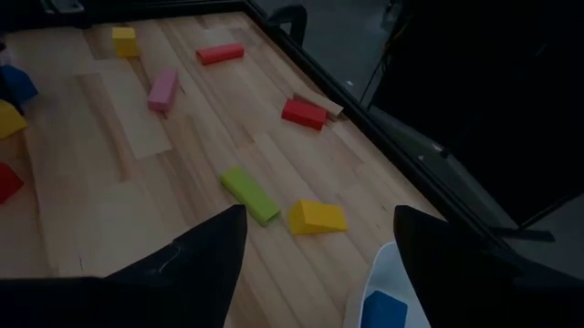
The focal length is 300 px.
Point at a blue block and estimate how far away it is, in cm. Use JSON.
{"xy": [384, 309], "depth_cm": 25.0}
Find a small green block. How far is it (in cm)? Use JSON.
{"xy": [238, 181], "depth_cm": 32.6}
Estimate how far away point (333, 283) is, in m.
0.290
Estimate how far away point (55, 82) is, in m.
0.384
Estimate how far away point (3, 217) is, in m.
0.268
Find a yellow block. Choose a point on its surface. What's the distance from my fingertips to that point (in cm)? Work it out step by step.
Where the fingertips would meet: pixel (323, 215), depth ≈ 10.9 cm
Yellow block: pixel (315, 218), depth ≈ 31.0 cm
Forward = object depth - fingertip depth = 31.0 - 10.9 = 20.1 cm
Right of the fingertips ≈ 1.1 cm
Down from the fingertips ≈ 3.7 cm
Straight-line distance = sqrt(forward^2 + right^2 + down^2) = sqrt(20.1^2 + 1.1^2 + 3.7^2) = 20.5 cm
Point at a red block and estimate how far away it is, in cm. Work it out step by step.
Location: (303, 113)
Opposite edges: (284, 107), (325, 121)
Apparent size = sqrt((325 - 284)^2 + (121 - 107)^2) = 43 px
Real size ≈ 6.2 cm
Distance = focal length * real size / apparent size = 300 * 6.2 / 43 = 43.3 cm
